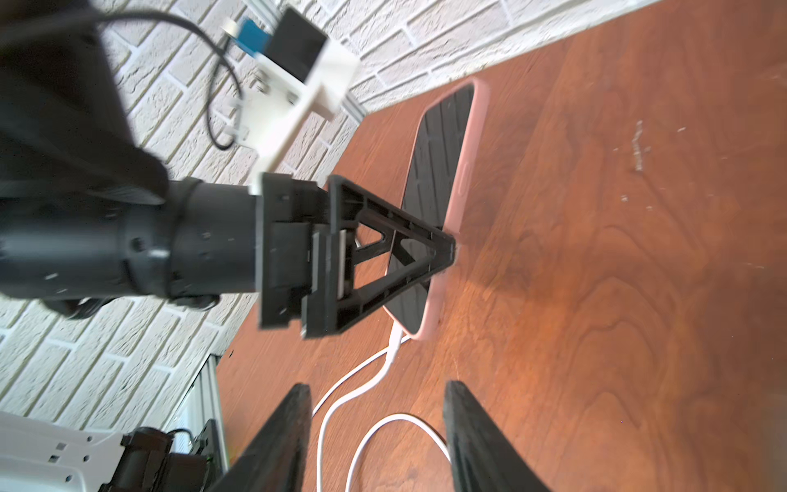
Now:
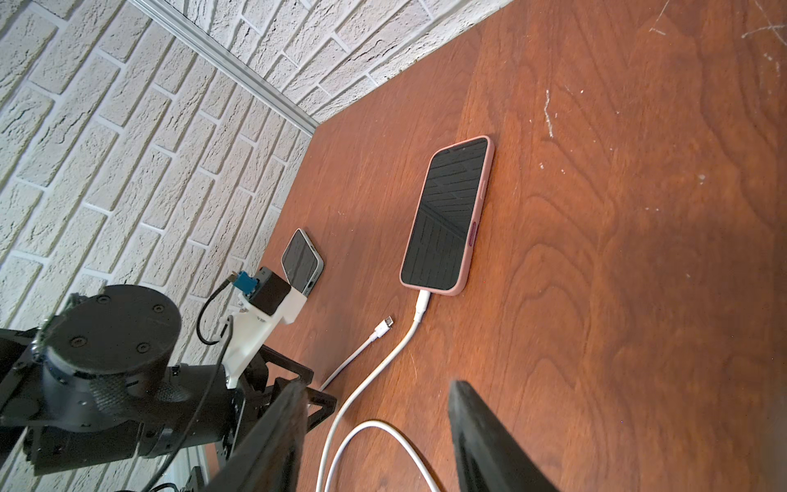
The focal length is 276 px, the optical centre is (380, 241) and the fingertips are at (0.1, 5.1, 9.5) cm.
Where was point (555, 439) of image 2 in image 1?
[611, 473]
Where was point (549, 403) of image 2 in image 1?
[608, 437]
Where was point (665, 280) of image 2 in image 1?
[760, 341]
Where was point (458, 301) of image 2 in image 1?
[513, 317]
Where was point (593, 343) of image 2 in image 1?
[666, 388]
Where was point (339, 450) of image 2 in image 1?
[365, 437]
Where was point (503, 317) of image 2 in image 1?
[564, 342]
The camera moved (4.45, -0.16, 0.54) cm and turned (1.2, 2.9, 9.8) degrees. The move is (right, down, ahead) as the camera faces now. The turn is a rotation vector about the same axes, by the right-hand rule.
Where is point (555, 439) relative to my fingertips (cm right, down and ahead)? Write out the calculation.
Match in image 1: (611, 473)
Lens distortion: small
With the camera's turn undone = (611, 473) rotated by (-1.2, -2.9, -9.8) degrees = (627, 432)
Disparity in x = 627 - 555 = 72 px
Pixels from centre = 627 - 380 = 247 px
Depth = (focal length * move right - pixels from centre * move ahead) / disparity = (276 * 4.45 - 247 * 0.54) / 72 = (1228.2 - 133.38) / 72 = 1094.82 / 72 = 15.2 cm
Right of the camera ~ 9.7 cm
Down from the camera ~ 10.2 cm
Offset = (right, down, depth) - fingertips = (9.7, 10.2, 15.2) - (0.1, 5.1, 9.5) = (9.6, 5.1, 5.7) cm
Would closing now pinch that exact spot? no
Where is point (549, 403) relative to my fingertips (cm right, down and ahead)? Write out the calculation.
Match in image 1: (608, 437)
Lens distortion: small
With the camera's turn undone = (608, 437) rotated by (-1.2, -2.9, -9.8) degrees = (617, 398)
Disparity in x = 617 - 549 = 68 px
Pixels from centre = 617 - 380 = 237 px
Depth = (focal length * move right - pixels from centre * move ahead) / disparity = (276 * 4.45 - 237 * 0.54) / 68 = (1228.2 - 127.98) / 68 = 1100.22 / 68 = 16.2 cm
Right of the camera ~ 10.0 cm
Down from the camera ~ 8.9 cm
Offset = (right, down, depth) - fingertips = (10.0, 8.9, 16.2) - (0.1, 5.1, 9.5) = (9.9, 3.8, 6.7) cm
Would closing now pinch that exact spot? no
